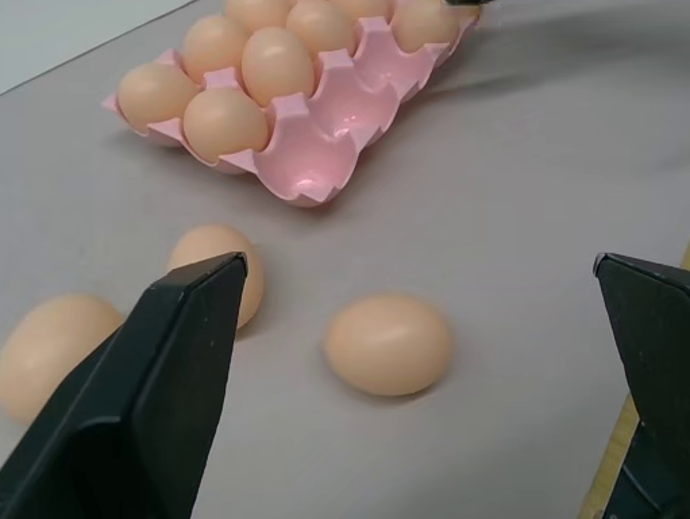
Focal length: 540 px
Between pixel column 270, row 362 and pixel column 23, row 69, the one closer to the camera is pixel column 270, row 362.
The estimated depth of pixel column 458, row 458 from the camera is 194 mm.
Measured point to point, pixel column 62, row 83 and pixel column 110, row 168 are 92 mm apart.
Of pixel column 110, row 168 and pixel column 62, row 83, the one sitting further away is pixel column 62, row 83.
The picture puts pixel column 566, row 84 at a depth of 337 mm.
